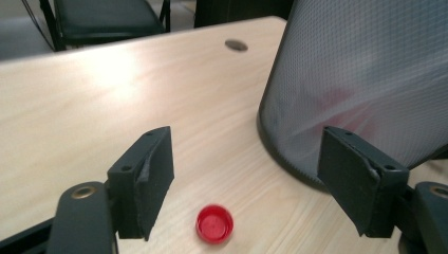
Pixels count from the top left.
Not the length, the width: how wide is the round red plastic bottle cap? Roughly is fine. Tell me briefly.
For the round red plastic bottle cap, the width is 3 cm.

